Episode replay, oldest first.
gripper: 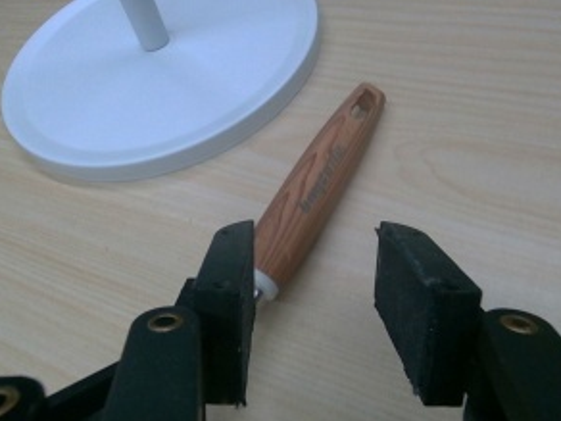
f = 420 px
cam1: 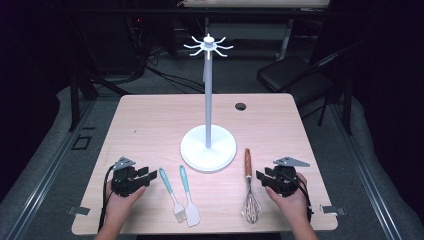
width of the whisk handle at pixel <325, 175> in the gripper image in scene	0.024 m
